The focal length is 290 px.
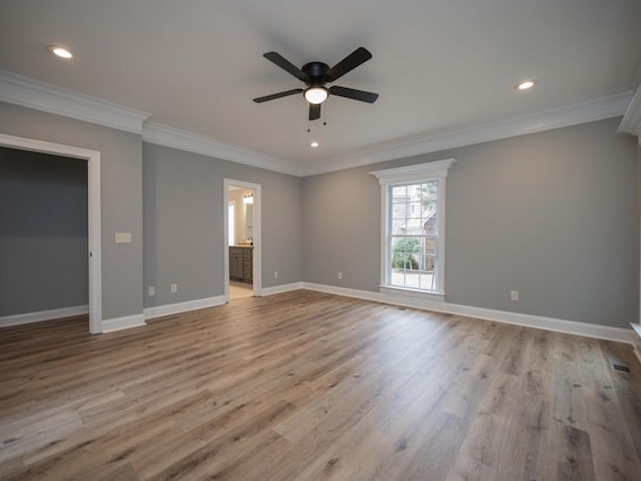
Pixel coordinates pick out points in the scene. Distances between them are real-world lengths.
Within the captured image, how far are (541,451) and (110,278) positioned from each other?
14.2 ft

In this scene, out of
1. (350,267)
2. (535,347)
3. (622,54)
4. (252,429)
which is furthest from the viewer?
(350,267)

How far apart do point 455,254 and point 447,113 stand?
2.03m

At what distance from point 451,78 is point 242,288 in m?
5.49

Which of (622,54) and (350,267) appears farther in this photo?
(350,267)

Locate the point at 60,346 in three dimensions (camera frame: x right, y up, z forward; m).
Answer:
(-2.81, -1.14, 2.99)

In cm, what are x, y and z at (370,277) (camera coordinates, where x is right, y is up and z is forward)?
(92, -69, 540)

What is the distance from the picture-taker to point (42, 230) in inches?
158

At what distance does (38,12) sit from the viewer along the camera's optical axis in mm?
1976

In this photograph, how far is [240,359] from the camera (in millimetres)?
2742

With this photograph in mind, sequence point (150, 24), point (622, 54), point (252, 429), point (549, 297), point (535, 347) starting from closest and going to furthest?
point (252, 429) < point (150, 24) < point (622, 54) < point (535, 347) < point (549, 297)

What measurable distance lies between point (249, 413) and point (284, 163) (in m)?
4.92

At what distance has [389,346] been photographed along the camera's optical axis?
315cm

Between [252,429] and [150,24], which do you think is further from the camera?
[150,24]

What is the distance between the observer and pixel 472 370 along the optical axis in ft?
8.50

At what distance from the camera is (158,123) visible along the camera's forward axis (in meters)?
3.99

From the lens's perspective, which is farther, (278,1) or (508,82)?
(508,82)

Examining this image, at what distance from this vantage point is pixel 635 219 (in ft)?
10.8

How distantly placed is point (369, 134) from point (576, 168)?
262cm

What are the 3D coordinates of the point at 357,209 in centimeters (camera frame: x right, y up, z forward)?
(69, 60, 559)

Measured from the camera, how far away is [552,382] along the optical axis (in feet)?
7.96

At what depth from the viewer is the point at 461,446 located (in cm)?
166

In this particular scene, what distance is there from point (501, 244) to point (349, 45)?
10.8ft
